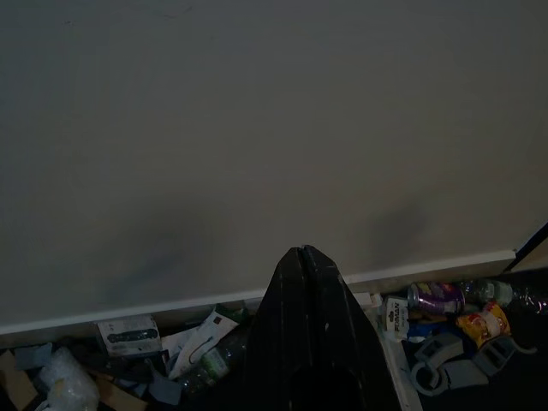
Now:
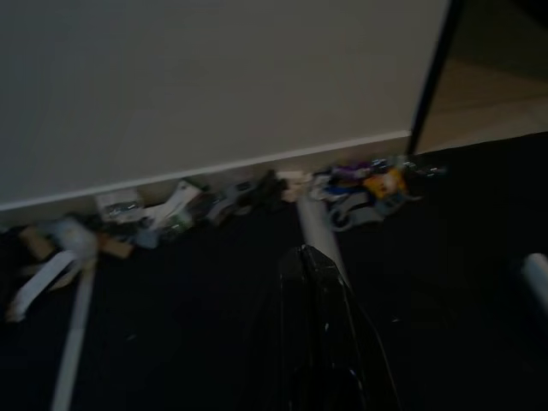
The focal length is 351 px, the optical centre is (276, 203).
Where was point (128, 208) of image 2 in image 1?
[139, 337]
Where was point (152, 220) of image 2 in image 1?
[173, 361]
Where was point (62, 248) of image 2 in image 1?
[48, 397]
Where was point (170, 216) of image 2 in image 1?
[197, 358]
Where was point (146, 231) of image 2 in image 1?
[165, 380]
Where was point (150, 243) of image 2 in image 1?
[170, 398]
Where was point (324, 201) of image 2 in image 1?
[402, 343]
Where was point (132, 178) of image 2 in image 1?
[148, 303]
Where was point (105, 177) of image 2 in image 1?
[113, 303]
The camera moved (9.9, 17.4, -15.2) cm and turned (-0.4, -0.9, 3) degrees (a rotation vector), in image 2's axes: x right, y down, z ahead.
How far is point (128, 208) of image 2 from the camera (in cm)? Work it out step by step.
Same point in image 1: (139, 337)
Lens distortion: small
Corrected for the turn = (139, 337) rotated by (0.4, 0.9, -3) degrees = (153, 340)
Parallax in y = 340 - 208 = 132 px
Pixels from centre = 340 - 203 = 137 px
Depth = (focal length * move down - pixels from centre * move ahead) / parallax = (351 * 17.4 - 137 * (-15.2)) / 132 = (6107.4 - (-2082.4)) / 132 = 8189.8 / 132 = 62.0 cm
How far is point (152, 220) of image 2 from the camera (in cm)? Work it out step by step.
Same point in image 1: (173, 361)
Lens distortion: small
Corrected for the turn = (173, 361) rotated by (0.4, 0.9, -3) degrees = (188, 362)
Parallax in y = 362 - 220 = 142 px
Pixels from centre = 362 - 203 = 159 px
Depth = (focal length * move down - pixels from centre * move ahead) / parallax = (351 * 17.4 - 159 * (-15.2)) / 142 = (6107.4 - (-2416.8)) / 142 = 8524.2 / 142 = 60.0 cm
